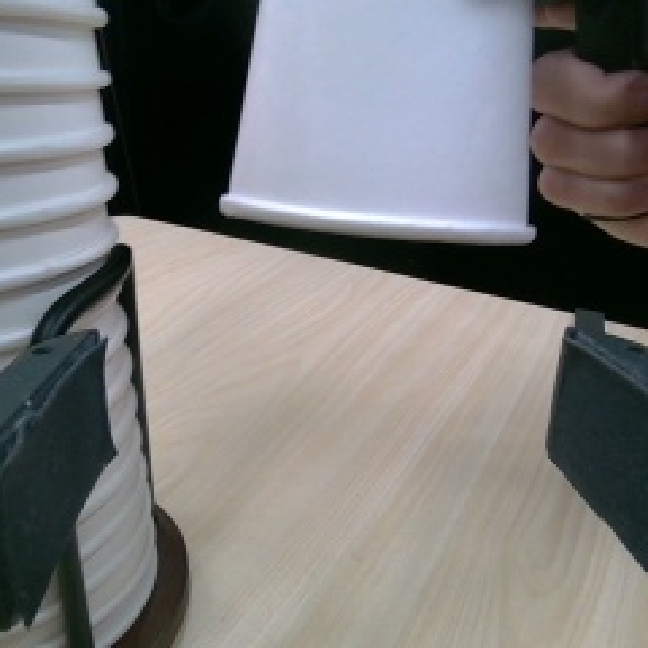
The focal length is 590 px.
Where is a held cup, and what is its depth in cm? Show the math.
Position in the image: (382, 109)
Endpoints: (241, 122), (527, 122)
Size in pixels = 527 - 241 = 286 px
Actual size ~ 7.0 cm
Distance from the camera = focal length * actual size / size in pixels = 590 * 7.0 / 286 = 14.4 cm
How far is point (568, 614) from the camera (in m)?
0.21
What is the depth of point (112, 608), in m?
0.18
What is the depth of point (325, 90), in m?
0.14
